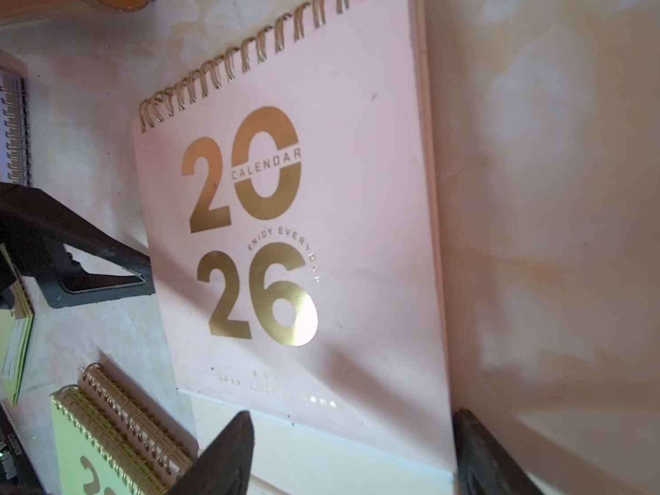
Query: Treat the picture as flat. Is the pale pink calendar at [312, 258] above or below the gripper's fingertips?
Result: above
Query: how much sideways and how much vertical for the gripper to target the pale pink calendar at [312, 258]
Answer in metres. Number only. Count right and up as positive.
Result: (-0.014, 0.041)
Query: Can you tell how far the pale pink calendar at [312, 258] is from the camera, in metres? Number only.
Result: 0.106
